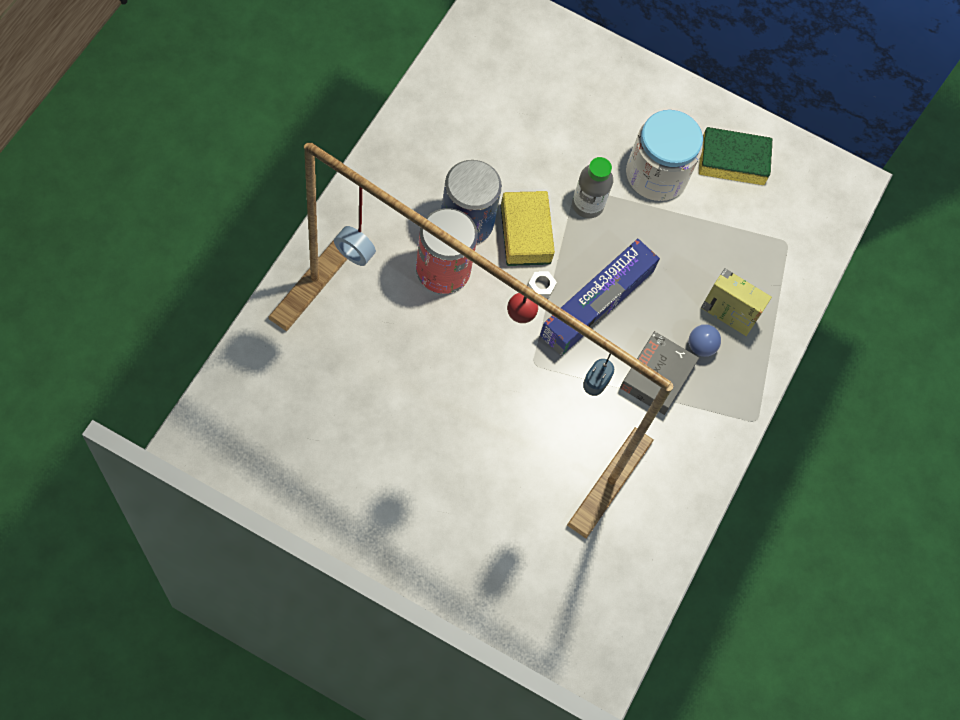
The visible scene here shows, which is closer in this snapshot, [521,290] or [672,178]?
[521,290]

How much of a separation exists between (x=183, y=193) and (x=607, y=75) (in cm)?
99.4

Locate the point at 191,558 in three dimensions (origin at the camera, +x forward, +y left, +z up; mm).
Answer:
(1871, 385, -265)

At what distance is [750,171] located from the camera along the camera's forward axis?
1.951 metres

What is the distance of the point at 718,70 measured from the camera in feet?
7.712

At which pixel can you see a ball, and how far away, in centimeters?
(704, 340), 183.5 centimeters

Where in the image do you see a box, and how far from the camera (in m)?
(735,302), 1.833 m

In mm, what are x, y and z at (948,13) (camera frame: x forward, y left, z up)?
(1993, -666, 492)

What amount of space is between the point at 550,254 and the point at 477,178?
5.77 inches

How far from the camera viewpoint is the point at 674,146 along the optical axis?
1.866m

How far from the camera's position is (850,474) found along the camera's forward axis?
8.462 feet

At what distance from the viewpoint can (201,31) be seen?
2.813 meters

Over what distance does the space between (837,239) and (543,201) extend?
0.420 metres

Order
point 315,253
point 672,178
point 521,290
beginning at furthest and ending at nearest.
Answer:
point 672,178 > point 315,253 > point 521,290

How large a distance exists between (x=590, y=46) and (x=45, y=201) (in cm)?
115.8

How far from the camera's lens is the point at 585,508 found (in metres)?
1.764

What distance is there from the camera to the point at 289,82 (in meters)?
2.787

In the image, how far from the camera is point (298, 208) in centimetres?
268.3

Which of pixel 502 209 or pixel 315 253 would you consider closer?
pixel 315 253
